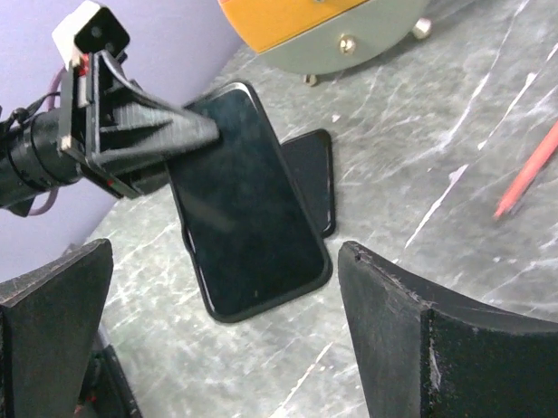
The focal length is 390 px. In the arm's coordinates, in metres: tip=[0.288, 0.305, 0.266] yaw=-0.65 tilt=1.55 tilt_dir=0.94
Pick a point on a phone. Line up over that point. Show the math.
Phone: at (254, 242)
Where the gripper would land: (421, 383)
Gap right in the image ≈ -0.025 m
Gap up in the image ≈ 0.041 m
Image right, in the arm's axes = (cos(yaw), sin(yaw)) = (cos(-0.65), sin(-0.65)) = (0.796, -0.605)
Image up, in the arm's axes = (-sin(yaw), cos(yaw)) = (0.605, 0.796)
Move = gap right × image right + gap up × image up = -0.025 × (0.796, -0.605) + 0.041 × (0.605, 0.796) = (0.005, 0.048) m
Goal = tip + move = (0.288, 0.305) + (0.005, 0.048) = (0.293, 0.353) m
Length of the move = √(0.005² + 0.048²) = 0.048 m
Lined up already (within 0.02 m)? 0.048 ≥ 0.02, so no
